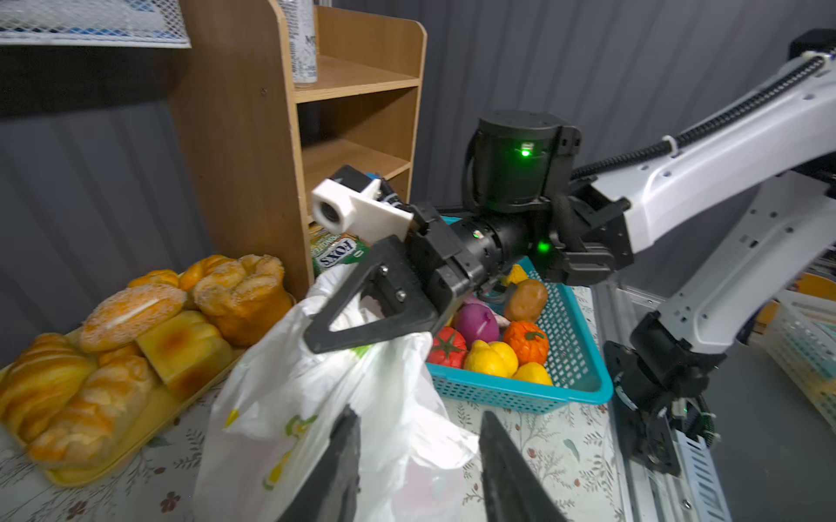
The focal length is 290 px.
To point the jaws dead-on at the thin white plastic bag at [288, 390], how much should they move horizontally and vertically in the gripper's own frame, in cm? 7.1 cm left, 4.6 cm down.
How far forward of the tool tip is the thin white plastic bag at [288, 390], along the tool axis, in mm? Around 56 mm.
